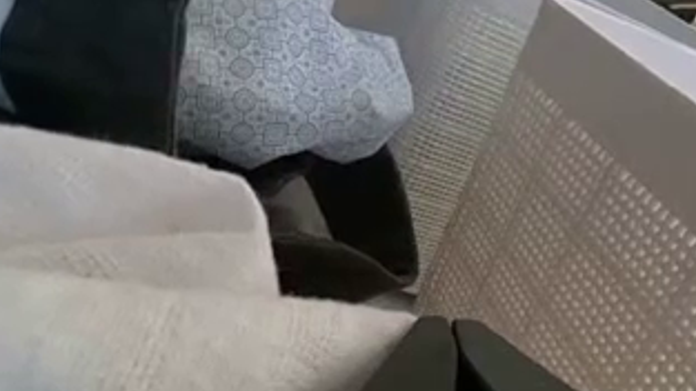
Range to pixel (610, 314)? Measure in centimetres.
Somewhere near 20.5 cm.
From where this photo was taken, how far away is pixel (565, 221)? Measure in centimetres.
Its depth is about 23.1 cm.
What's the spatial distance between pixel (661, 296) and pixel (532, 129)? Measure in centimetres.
Roughly 8.7 cm in a straight line.
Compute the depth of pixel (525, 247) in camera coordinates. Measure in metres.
The depth is 0.246 m.
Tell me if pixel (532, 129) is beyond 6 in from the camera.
Yes
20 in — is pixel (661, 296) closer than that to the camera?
Yes
